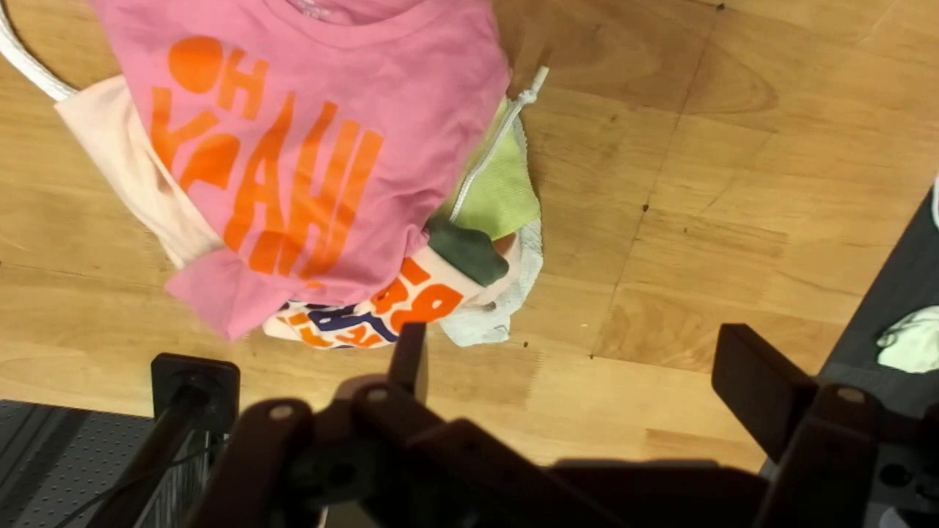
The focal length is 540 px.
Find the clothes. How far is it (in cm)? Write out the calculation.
Position in the image: (315, 169)
Endpoints: (166, 168), (508, 76)
Span in pixels = √((508 - 166)² + (168 - 76)²) = 354 px
True span ≈ 23.4 cm
Distance = focal length · true span / span in pixels = 540 · 23.4 / 354 = 35.7 cm
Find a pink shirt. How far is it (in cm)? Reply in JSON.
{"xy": [425, 110], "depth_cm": 32.3}
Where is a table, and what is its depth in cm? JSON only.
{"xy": [697, 242], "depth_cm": 46.4}
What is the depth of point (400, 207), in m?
0.339
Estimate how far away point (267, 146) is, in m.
0.344
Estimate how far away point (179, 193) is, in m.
0.408
